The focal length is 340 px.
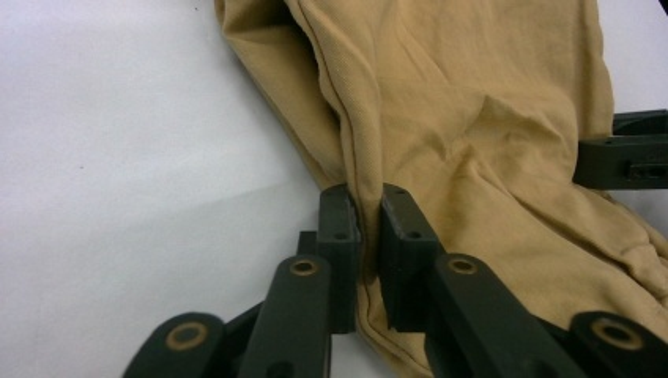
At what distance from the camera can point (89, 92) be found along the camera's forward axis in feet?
0.30

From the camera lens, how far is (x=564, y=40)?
0.17 meters

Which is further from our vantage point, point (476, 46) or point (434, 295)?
point (476, 46)

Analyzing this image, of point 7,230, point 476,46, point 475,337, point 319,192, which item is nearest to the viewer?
point 475,337

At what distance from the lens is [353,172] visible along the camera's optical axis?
9.1 centimetres

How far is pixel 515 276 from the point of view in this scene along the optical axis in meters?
0.12

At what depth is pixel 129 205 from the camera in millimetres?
89

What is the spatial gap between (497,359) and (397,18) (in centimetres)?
13.6

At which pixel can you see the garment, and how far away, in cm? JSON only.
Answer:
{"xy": [475, 118], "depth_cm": 14.4}

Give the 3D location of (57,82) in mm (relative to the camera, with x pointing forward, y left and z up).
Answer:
(90, 73, 28)

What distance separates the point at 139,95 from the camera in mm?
98

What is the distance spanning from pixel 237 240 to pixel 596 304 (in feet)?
0.45

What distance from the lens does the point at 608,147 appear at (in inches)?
5.70

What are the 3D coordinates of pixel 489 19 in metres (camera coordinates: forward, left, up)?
(0.165, -0.075, 0.082)

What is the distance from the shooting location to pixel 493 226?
0.13m

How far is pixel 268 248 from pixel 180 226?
2.5 cm

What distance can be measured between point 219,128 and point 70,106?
1.50 inches

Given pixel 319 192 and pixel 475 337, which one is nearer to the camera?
pixel 475 337
